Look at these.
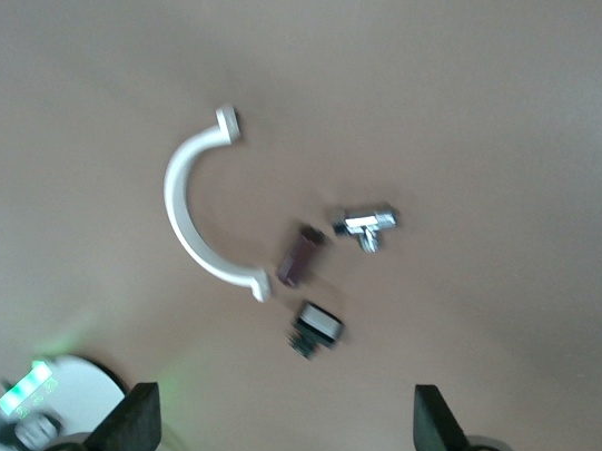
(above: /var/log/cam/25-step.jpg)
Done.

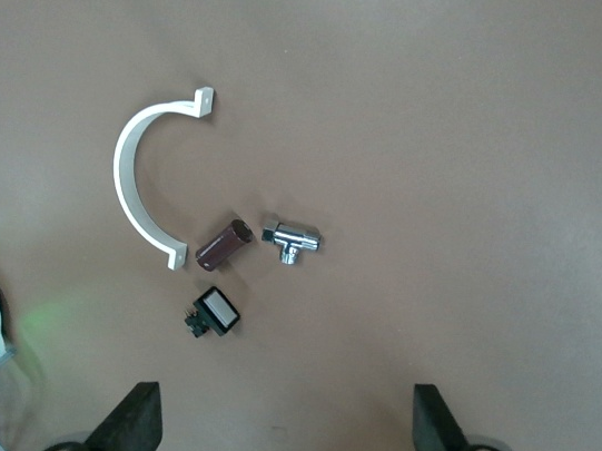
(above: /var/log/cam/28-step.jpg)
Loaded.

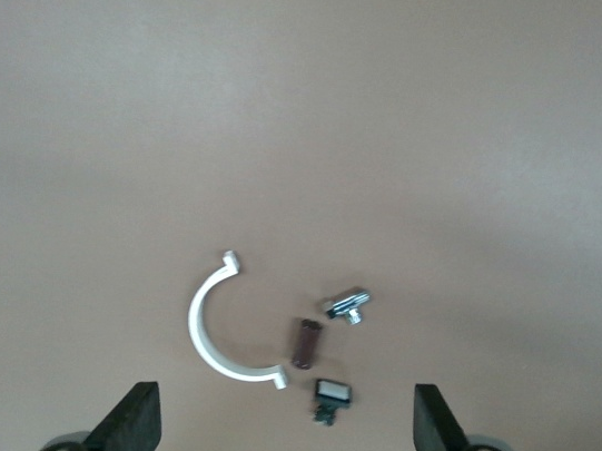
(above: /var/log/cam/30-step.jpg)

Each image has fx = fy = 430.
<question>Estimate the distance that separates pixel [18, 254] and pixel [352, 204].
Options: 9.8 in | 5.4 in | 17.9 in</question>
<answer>17.9 in</answer>
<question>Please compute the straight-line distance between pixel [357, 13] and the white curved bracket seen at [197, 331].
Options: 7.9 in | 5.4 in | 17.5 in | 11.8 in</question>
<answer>17.5 in</answer>
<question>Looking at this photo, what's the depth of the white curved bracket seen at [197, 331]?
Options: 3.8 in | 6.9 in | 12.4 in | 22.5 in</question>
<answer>22.5 in</answer>
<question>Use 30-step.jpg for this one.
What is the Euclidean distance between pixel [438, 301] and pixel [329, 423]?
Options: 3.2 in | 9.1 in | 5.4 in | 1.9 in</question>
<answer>9.1 in</answer>
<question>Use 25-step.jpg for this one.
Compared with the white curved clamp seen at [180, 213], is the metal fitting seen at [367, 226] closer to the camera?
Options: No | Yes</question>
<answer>Yes</answer>
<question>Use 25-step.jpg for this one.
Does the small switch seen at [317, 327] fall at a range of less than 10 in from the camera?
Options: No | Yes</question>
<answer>No</answer>
